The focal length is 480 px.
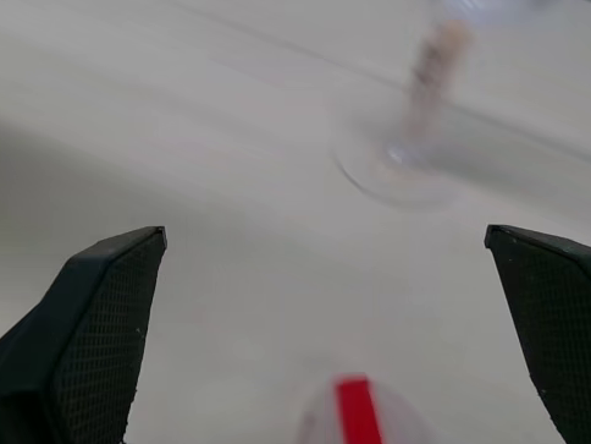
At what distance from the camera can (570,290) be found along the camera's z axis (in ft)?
0.25

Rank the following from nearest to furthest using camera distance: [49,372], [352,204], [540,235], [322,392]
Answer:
1. [49,372]
2. [540,235]
3. [322,392]
4. [352,204]

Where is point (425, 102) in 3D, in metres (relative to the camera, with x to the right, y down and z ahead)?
(0.065, -0.060, 0.240)

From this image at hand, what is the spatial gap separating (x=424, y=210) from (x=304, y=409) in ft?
0.41

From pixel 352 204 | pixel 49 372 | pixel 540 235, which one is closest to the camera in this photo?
pixel 49 372

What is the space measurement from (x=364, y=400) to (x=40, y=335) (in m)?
0.13

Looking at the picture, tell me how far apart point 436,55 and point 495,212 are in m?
0.09

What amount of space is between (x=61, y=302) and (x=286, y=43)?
301 mm

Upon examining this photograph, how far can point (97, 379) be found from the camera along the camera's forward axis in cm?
6.7

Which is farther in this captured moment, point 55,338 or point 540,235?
point 540,235

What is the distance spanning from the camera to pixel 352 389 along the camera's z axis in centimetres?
17.0

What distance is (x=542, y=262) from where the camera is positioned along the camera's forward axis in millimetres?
84

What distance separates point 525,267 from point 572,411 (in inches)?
0.98

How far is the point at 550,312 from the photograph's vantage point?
8.3cm

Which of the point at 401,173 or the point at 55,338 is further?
the point at 401,173

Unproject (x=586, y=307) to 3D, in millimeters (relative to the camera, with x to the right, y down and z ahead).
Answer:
(44, 13, 74)

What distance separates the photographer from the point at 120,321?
0.249 ft

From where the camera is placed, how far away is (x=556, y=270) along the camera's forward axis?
0.265ft

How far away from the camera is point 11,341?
0.06m

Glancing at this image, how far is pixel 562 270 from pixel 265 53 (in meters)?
0.28

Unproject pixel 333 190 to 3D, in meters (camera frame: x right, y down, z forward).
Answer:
(0.020, -0.016, 0.248)

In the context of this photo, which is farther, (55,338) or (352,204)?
(352,204)

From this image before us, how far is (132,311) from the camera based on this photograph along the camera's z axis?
0.08 meters
